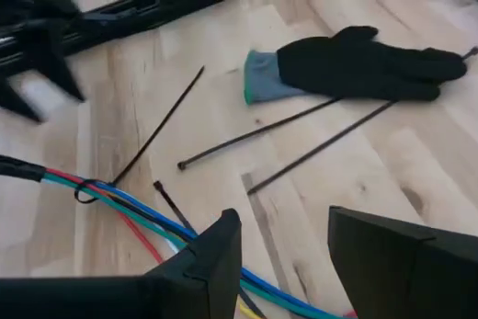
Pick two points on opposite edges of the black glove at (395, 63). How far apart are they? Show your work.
True span ~ 19.8 cm
Opposite edges: (277, 58), (466, 67)
Span in the image = sqrt((466 - 277)**2 + (67 - 58)**2) = 189 px
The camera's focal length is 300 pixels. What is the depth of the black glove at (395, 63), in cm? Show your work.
Depth = focal length * true span / span in the image = 300 * 19.8 / 189 = 31.4 cm
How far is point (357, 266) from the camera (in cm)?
8.6
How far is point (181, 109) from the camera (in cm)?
36.6
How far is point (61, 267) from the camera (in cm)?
28.2
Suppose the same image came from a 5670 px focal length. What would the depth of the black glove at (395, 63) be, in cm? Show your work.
Depth = focal length * true span / span in the image = 5670 * 19.8 / 189 = 594.0 cm
